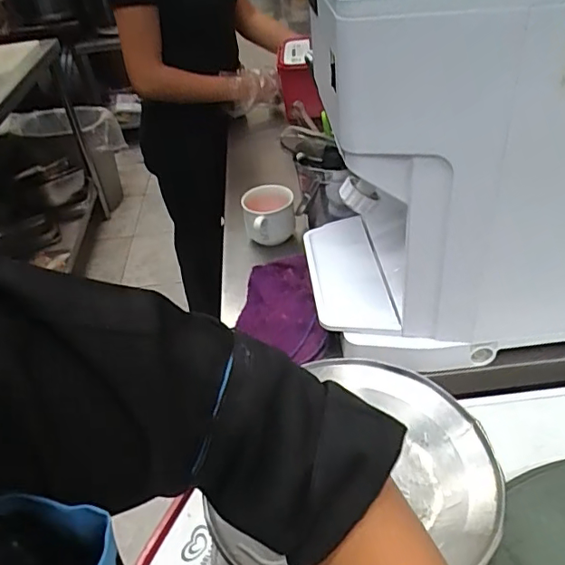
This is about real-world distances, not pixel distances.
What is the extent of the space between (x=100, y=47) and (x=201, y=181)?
4.768ft

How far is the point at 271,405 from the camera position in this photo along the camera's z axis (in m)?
0.259

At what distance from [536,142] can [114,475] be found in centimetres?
41.2

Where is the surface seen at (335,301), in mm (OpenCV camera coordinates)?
(66, 23, 650)

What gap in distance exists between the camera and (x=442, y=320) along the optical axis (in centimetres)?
57.6

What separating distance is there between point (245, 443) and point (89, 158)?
231.7cm

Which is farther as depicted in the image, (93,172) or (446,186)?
(93,172)

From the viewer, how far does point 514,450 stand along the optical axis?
0.551 metres

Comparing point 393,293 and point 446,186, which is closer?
point 446,186

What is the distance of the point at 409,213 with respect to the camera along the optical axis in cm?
51.1

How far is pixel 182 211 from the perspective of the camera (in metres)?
1.450

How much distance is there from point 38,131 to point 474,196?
216.4 centimetres

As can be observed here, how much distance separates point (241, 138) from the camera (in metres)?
1.171

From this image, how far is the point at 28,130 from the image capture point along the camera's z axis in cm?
224.3

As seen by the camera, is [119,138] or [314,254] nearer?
[314,254]

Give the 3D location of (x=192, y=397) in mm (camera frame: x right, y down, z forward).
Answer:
(-41, 53, 239)

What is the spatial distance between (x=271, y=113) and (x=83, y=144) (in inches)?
50.58

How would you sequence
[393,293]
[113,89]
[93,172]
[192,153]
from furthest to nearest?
[113,89], [93,172], [192,153], [393,293]

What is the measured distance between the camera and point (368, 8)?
387 mm

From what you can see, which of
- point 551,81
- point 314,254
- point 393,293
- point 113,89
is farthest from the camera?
point 113,89

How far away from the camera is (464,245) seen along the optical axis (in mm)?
523

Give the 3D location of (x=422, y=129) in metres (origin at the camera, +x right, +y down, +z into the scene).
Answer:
(0.120, -0.131, 0.449)

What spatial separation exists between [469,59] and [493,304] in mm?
262
